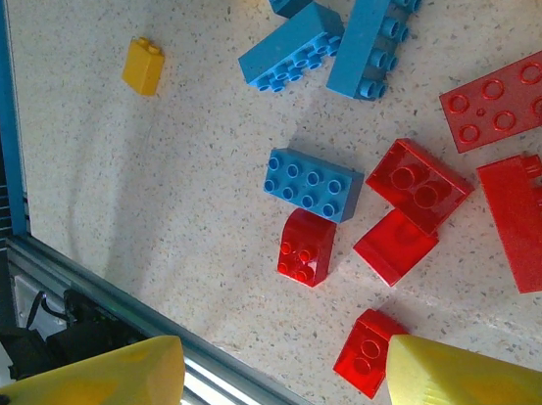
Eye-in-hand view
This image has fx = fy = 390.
Moving straight from the camera at a steady speed, which of the yellow brick @ <145, 59> or the blue brick @ <385, 3> would be reached sooner? Answer: the blue brick
Measured horizontally, which is nearer the left border of the photo: the yellow brick @ <145, 59> or the blue brick @ <385, 3>? Answer: the yellow brick
If depth keying removed only the more distant of the yellow brick @ <145, 59> and the blue brick @ <385, 3>, would the blue brick @ <385, 3> stay in the picture? Answer: yes
To slide the blue brick @ <385, 3> toward the yellow brick @ <145, 59>, which way do I push it, right or left, from the camera's view? Answer: left
